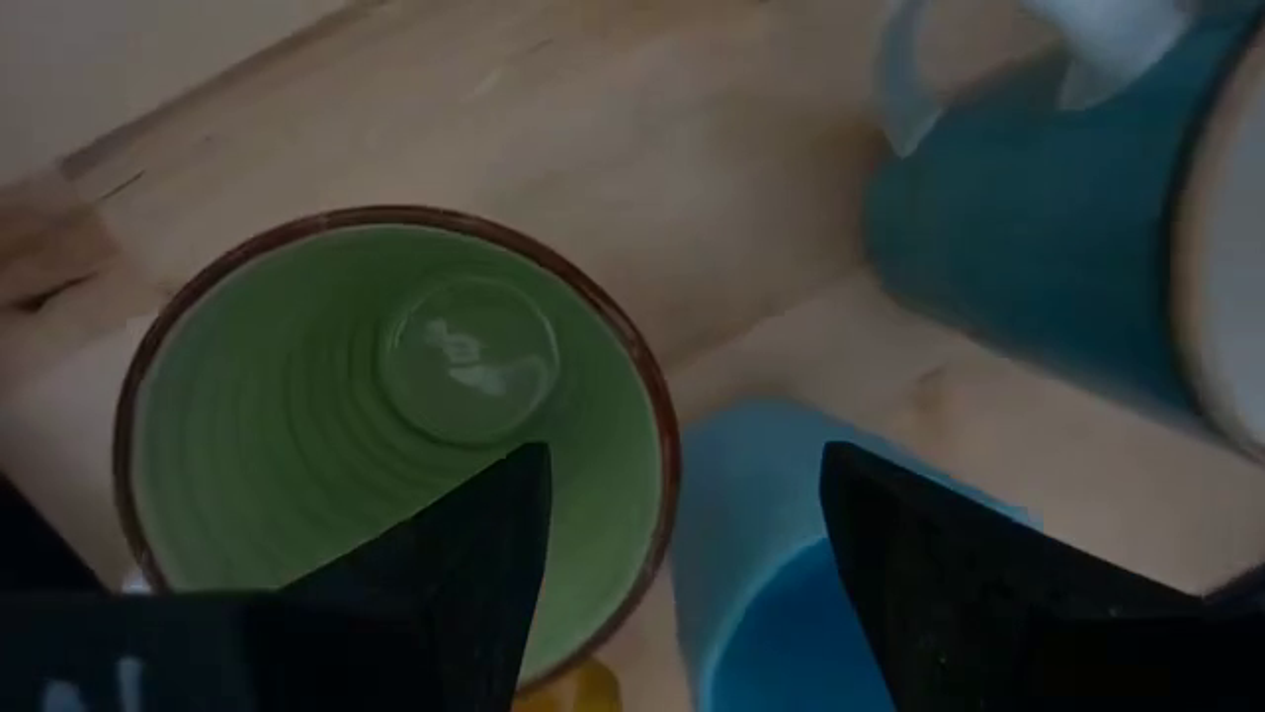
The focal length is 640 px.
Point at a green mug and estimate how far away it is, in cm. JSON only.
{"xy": [392, 343], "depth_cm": 18.5}
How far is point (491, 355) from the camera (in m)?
0.193
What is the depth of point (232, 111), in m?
0.176
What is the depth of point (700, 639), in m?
0.130
